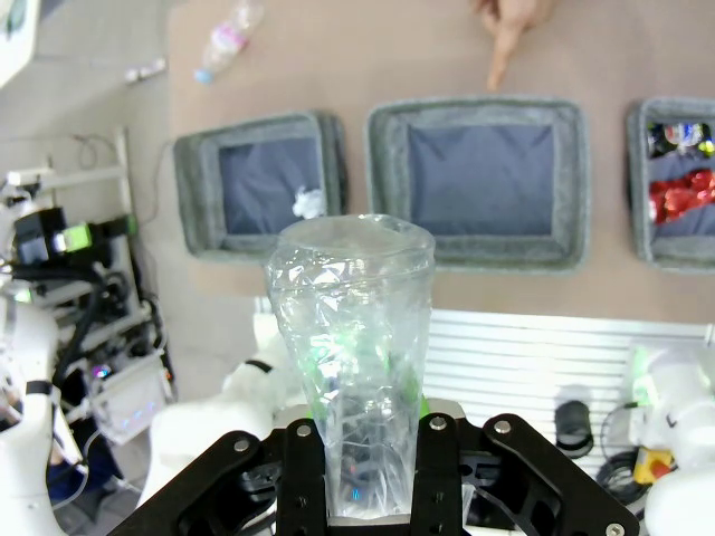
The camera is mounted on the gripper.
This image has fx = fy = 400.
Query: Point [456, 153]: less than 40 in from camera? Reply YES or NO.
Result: YES.
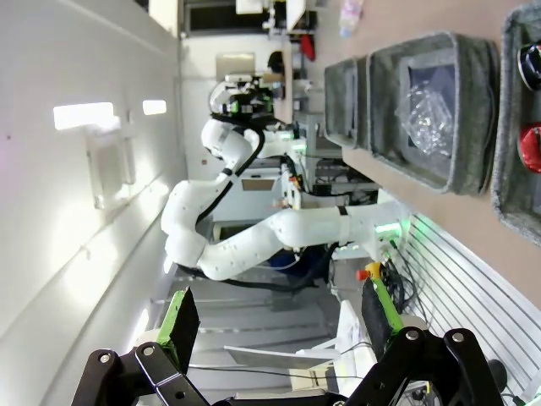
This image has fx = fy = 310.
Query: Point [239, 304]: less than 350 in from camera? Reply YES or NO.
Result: YES.
